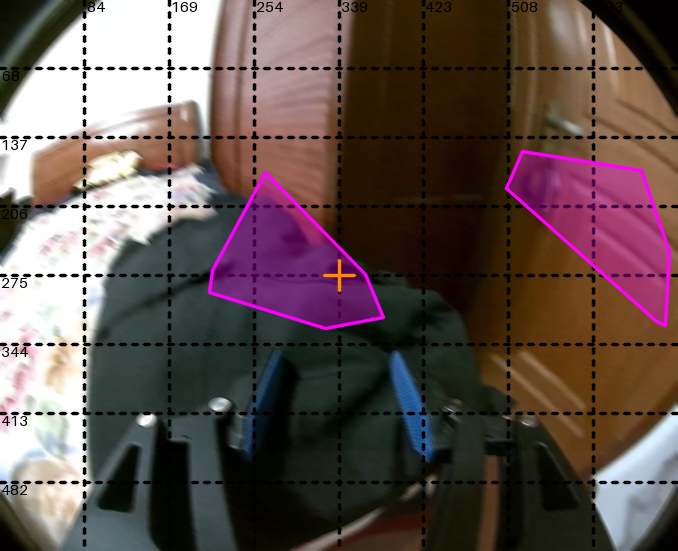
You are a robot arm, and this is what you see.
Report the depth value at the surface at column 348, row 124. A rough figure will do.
The surface at column 348, row 124 is at a depth of 16 inches.
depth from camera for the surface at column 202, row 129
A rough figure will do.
The z-distance from the camera to the surface at column 202, row 129 is 62 inches.
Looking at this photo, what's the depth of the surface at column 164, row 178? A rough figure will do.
From the viewpoint of this photo, the surface at column 164, row 178 is 51 inches away.
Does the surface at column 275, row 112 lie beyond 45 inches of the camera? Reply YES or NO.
NO
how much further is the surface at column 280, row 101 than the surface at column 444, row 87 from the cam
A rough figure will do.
The extra depth of the surface at column 280, row 101 over the surface at column 444, row 87 is 4 inches.
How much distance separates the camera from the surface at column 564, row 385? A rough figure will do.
From the lens, the surface at column 564, row 385 is about 25 inches away.
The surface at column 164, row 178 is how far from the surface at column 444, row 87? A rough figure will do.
The distance separating the surface at column 444, row 87 and the surface at column 164, row 178 is roughly 61 inches.
